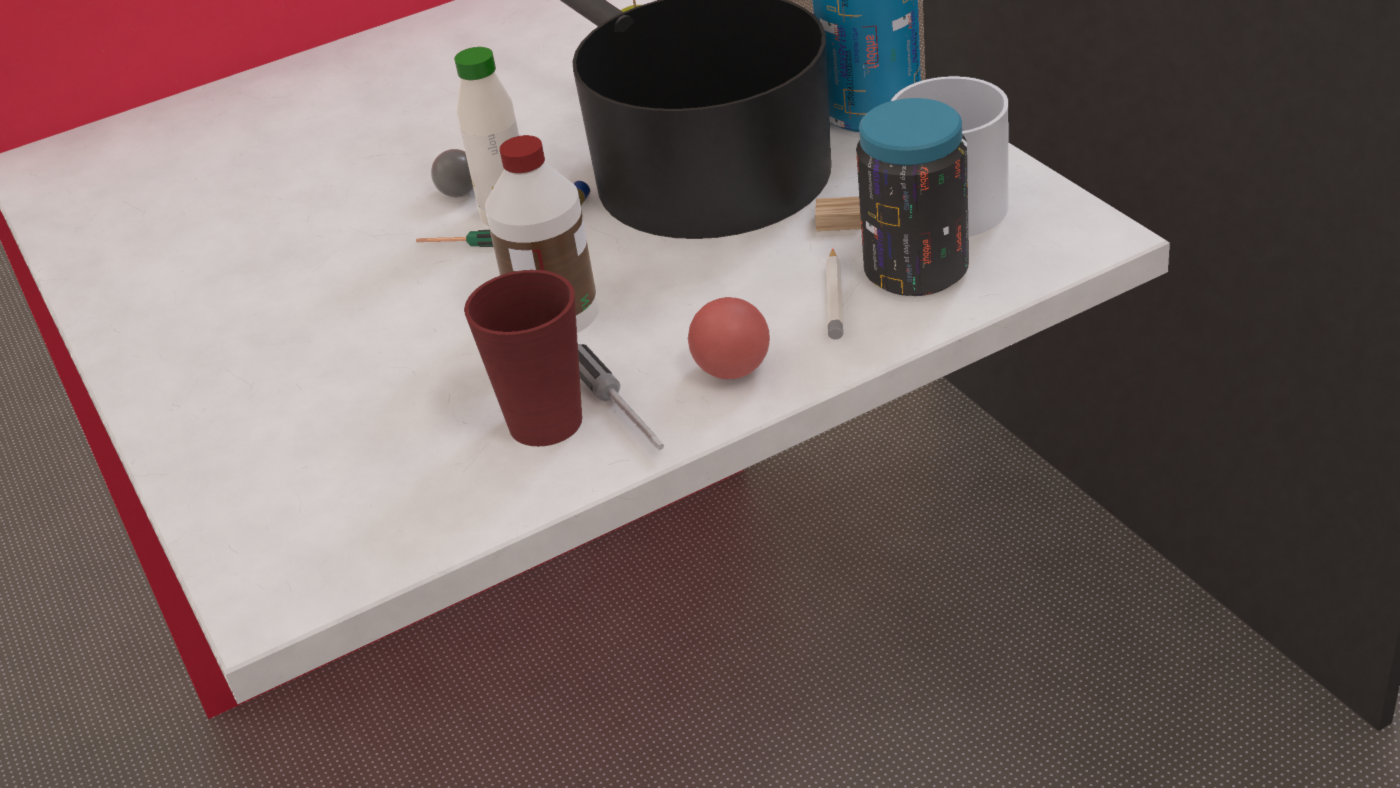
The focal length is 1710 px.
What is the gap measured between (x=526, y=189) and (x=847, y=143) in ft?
1.14

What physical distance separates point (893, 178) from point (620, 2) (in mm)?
602

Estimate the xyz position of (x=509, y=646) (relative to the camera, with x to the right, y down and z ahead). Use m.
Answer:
(-0.232, 0.308, 2.082)

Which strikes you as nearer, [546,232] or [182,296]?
[546,232]

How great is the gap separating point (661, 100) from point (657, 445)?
0.44 metres

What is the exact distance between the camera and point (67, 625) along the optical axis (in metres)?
2.20

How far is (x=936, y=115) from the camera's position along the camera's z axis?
3.910 feet

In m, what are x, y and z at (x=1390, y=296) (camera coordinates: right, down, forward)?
(0.633, -0.089, 1.565)

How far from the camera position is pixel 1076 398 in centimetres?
211.2

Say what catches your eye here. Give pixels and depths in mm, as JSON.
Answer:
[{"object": "jar", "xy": [913, 196], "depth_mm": 1182}, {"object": "bottle", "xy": [540, 223], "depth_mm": 1188}]

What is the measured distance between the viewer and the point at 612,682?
6.615 ft

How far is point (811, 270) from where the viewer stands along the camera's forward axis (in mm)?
1282

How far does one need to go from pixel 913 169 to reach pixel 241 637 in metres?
0.54

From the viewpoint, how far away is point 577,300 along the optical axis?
48.74 inches

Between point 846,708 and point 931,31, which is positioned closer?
point 846,708

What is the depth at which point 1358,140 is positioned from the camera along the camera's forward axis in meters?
1.52

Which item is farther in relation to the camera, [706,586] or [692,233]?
[706,586]

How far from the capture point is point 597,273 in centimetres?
131.1
